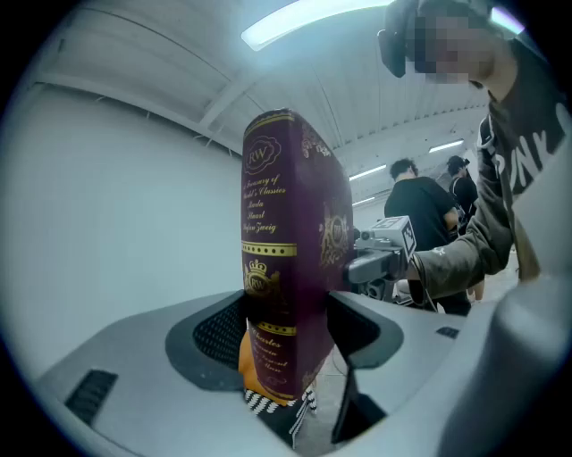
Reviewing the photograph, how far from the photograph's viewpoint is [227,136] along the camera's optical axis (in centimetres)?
140.0

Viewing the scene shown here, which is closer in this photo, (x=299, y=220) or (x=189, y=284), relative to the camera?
(x=299, y=220)

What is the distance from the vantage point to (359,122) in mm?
1647

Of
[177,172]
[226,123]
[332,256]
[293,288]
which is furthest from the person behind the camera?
[226,123]

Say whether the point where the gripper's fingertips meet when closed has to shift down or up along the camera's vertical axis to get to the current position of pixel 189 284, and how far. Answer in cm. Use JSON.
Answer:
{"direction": "down", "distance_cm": 40.6}

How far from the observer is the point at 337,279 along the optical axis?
0.411 feet

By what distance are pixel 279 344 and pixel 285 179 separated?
121 mm

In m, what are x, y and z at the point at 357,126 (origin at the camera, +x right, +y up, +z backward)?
(1.138, 1.646, -1.727)

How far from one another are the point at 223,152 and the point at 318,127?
1.400 metres

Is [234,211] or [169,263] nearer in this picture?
[169,263]

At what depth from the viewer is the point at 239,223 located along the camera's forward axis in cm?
155.9

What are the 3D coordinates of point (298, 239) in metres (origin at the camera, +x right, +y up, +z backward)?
(0.007, -0.007, -0.083)

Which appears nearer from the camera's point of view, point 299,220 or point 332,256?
point 299,220

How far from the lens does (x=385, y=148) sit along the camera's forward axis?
7.592 feet

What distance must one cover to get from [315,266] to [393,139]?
3064 mm

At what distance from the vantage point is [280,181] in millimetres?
82

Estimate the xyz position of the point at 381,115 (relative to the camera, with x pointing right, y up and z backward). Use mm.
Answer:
(1470, 1768, -1488)

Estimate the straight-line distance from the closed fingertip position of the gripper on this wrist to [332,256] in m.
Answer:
0.044

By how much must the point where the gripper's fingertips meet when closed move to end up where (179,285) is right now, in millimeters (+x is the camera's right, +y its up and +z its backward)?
(-851, -395, -729)

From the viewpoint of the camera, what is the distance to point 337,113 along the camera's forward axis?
1479 millimetres

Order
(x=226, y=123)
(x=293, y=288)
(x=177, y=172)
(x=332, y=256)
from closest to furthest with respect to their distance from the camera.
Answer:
(x=293, y=288)
(x=332, y=256)
(x=177, y=172)
(x=226, y=123)

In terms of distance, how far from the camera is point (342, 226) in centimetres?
13.5

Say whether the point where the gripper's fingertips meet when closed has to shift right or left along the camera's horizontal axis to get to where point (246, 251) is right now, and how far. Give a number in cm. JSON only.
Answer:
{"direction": "left", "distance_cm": 3.8}

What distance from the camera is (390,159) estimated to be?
2733 millimetres

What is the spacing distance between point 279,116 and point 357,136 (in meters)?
2.729

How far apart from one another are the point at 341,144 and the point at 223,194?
2.176 metres

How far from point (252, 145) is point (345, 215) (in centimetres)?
11.5
